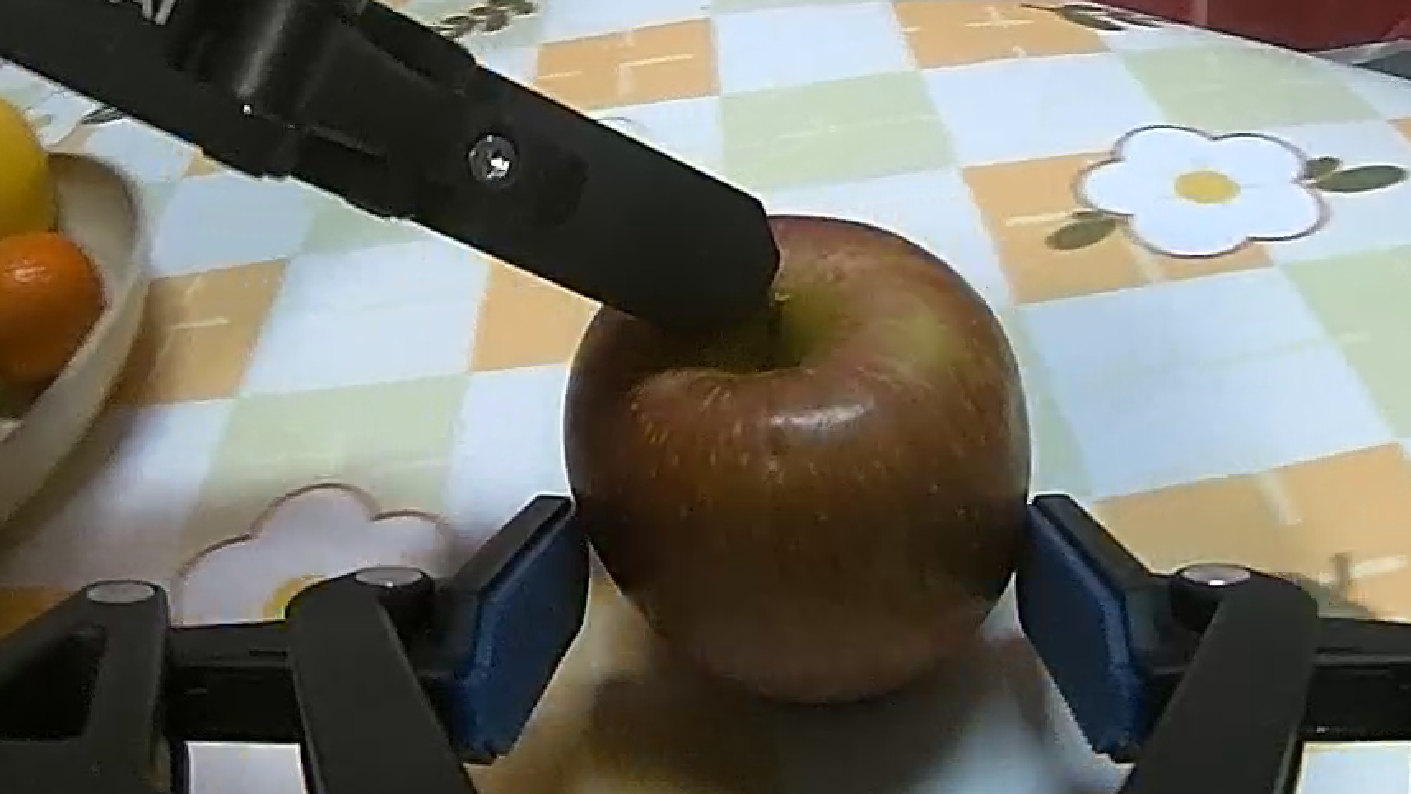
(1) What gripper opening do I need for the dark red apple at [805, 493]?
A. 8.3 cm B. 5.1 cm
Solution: B. 5.1 cm
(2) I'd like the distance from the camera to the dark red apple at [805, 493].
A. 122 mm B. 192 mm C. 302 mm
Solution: A. 122 mm
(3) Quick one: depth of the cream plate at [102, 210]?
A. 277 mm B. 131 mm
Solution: A. 277 mm
